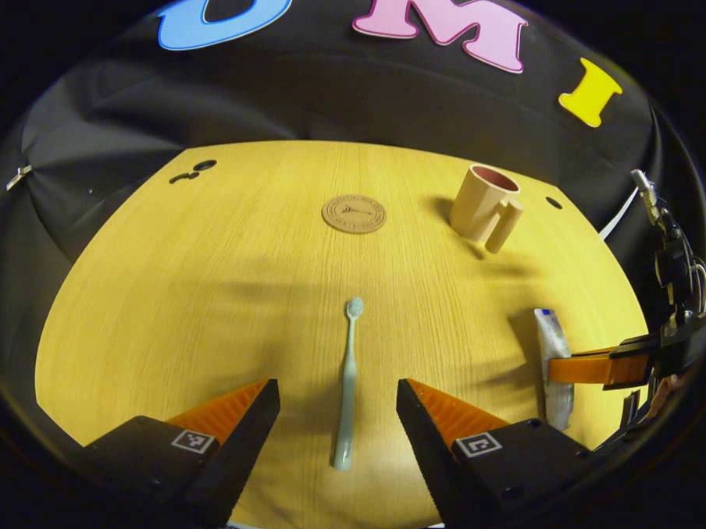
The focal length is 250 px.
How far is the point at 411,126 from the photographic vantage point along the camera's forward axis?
1.613 feet

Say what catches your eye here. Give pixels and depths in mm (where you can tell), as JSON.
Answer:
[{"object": "yellow wooden desktop", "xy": [218, 284], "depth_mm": 239}, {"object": "pale green toothbrush", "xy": [346, 385], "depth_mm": 180}, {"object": "toothpaste", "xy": [552, 354]}, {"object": "round coaster", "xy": [354, 214], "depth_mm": 348}, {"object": "beige cup", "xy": [482, 207], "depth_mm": 289}]

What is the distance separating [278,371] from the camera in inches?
7.27

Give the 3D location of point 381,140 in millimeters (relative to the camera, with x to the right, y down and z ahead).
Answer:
(73, -350, 548)

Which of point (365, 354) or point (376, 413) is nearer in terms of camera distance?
point (376, 413)

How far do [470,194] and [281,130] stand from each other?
0.476 metres

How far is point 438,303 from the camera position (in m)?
0.254

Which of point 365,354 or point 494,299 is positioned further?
point 494,299

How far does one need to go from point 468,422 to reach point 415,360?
12.1 centimetres

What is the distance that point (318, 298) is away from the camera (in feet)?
0.800

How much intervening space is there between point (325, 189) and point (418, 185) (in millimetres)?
181

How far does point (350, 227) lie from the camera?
32.5cm

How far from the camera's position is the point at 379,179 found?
44.7cm

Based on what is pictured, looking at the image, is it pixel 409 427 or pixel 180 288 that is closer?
pixel 409 427

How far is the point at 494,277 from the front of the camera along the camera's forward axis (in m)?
0.289

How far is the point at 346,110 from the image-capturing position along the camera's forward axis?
1.524 ft

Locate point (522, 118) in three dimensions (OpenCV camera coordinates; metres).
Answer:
(0.415, -0.405, 0.399)

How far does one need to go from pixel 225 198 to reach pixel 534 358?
0.496 meters
